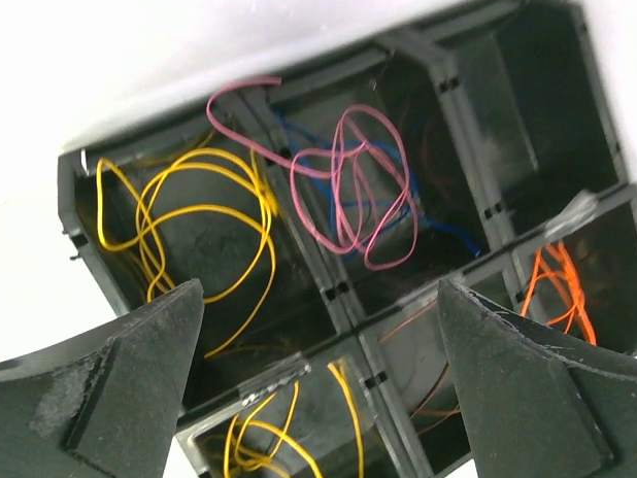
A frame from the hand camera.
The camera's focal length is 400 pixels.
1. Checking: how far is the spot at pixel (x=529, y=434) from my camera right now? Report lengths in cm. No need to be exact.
Around 8 centimetres.
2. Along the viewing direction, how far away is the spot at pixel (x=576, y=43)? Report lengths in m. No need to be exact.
I'd say 0.28 metres.
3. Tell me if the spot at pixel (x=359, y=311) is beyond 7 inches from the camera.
Yes
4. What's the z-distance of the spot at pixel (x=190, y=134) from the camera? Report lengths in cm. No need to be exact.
Maybe 26 centimetres.
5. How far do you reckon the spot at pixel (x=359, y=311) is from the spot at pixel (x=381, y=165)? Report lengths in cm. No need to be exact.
Around 14 centimetres, point to point.
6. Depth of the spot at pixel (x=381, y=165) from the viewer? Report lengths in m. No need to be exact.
About 0.33 metres.
